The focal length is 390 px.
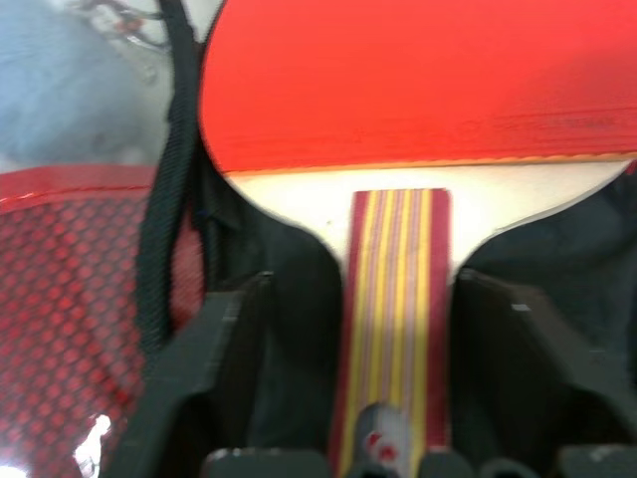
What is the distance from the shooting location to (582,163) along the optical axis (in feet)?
0.341

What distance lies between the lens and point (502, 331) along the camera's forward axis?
0.081 meters

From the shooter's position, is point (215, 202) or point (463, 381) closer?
point (463, 381)

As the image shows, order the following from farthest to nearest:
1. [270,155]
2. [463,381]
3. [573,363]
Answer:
1. [270,155]
2. [463,381]
3. [573,363]

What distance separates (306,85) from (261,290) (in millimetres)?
71

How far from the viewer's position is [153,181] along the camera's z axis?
0.134 metres

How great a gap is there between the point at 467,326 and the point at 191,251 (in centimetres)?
8.8

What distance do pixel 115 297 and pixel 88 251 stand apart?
0.72 inches

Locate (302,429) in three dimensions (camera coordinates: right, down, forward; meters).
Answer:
(-0.002, 0.046, 0.095)

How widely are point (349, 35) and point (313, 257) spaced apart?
76 mm

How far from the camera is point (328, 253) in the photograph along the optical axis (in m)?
0.108

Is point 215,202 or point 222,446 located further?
point 215,202

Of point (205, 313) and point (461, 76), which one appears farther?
point (461, 76)

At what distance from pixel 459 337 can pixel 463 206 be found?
3.3 cm

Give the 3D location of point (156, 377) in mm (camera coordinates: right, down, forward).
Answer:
(-25, 22, 63)

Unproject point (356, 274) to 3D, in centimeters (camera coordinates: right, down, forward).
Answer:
(1.2, 0.9, 10.2)

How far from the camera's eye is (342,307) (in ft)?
0.332

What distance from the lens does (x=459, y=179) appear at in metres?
0.105

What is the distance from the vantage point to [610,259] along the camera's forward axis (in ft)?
0.329

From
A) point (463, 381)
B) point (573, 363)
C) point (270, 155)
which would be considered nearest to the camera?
point (573, 363)

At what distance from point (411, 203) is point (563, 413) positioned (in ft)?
0.189

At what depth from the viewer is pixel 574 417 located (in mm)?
63

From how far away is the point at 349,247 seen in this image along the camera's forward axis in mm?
106
